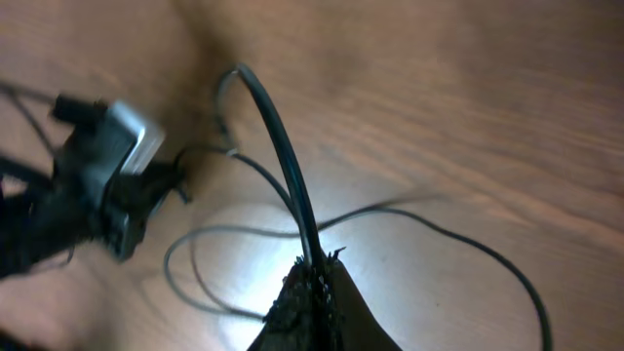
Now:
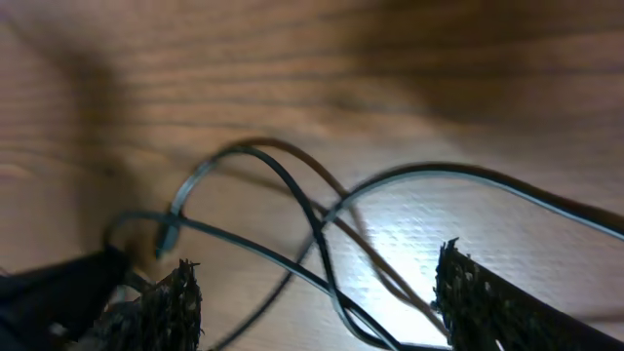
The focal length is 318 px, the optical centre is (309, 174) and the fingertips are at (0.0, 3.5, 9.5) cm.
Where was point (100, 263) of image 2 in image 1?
[168, 170]
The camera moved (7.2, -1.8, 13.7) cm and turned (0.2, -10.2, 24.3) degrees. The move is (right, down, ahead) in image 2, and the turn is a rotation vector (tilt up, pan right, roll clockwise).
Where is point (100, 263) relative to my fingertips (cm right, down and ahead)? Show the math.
Match in image 1: (168, 170)
Lens distortion: small
With the camera's turn undone = (168, 170) rotated by (-0.2, 10.2, -24.3) degrees = (240, 215)
Shift in x = 240 - 100 = 140 px
Pixels from centre = 240 - 309 = -69 px
Depth = (focal length * move right - pixels from centre * move ahead) / shift = (318 * 7.2 - (-69) * 13.7) / 140 = (2289.6 - (-945.3)) / 140 = 3234.9 / 140 = 23.1 cm
Right of the camera ~ -15.3 cm
Down from the camera ~ 6.6 cm
Offset = (right, down, depth) - fingertips = (-15.3, 6.6, 23.1) - (0.0, 3.5, 9.5) = (-15.3, 3.1, 13.6) cm
Between the fingers? no
